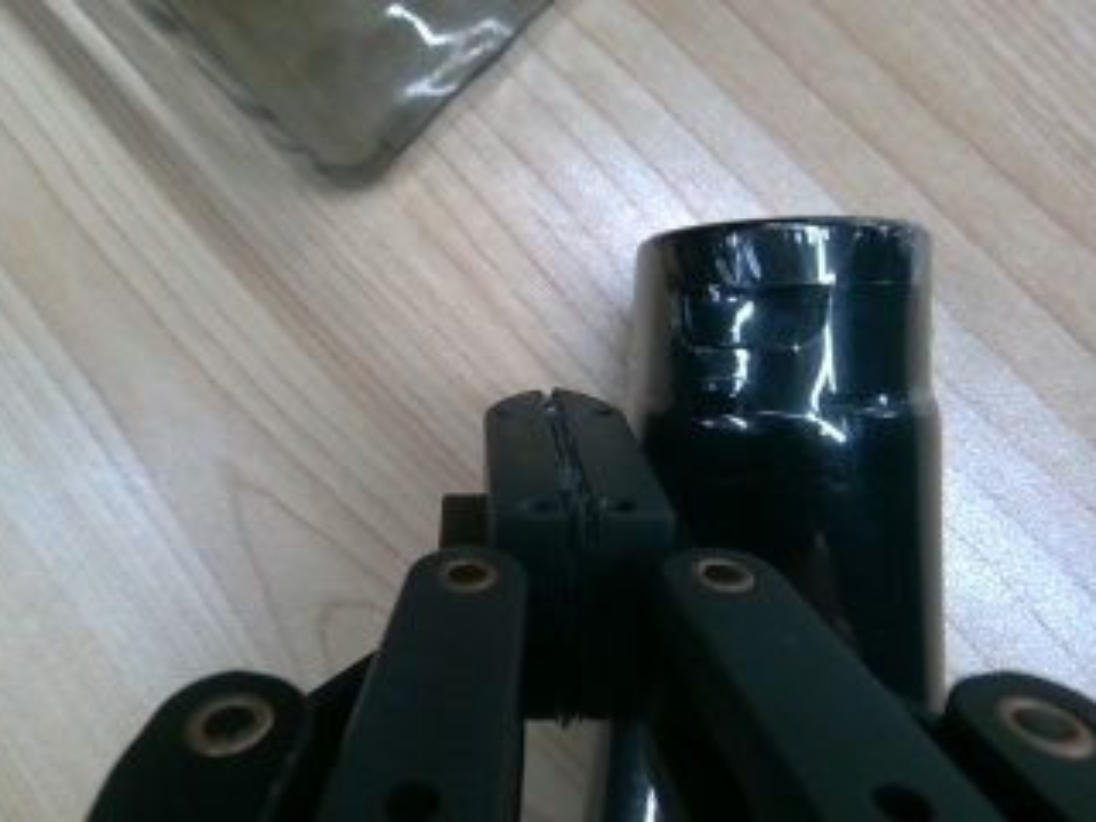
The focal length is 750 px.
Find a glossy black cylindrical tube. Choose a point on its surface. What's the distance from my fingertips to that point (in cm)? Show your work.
Where the fingertips would meet: at (544, 453), depth ≈ 11.2 cm
Glossy black cylindrical tube: at (786, 416), depth ≈ 8.6 cm
Forward = object depth − fingertip depth = 8.6 − 11.2 = -2.6 cm
Right of the fingertips ≈ 2.6 cm
Down from the fingertips ≈ -0.6 cm
Distance = √(forward² + right² + down²) = √((-2.6)² + 2.6² + (-0.6)²) = 3.7 cm
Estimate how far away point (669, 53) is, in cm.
13.0
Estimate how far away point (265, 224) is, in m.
0.139
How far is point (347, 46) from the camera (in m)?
0.138
